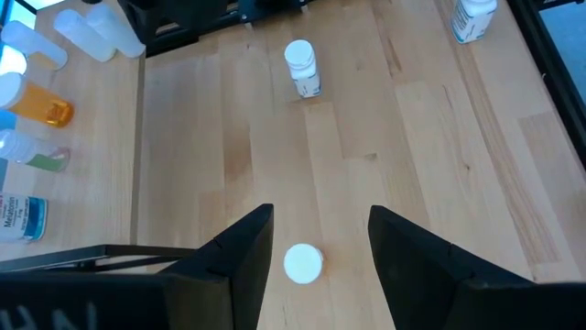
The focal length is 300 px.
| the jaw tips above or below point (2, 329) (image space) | above |
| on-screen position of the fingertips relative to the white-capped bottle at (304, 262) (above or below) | above |
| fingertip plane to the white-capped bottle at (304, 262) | 188 millimeters |
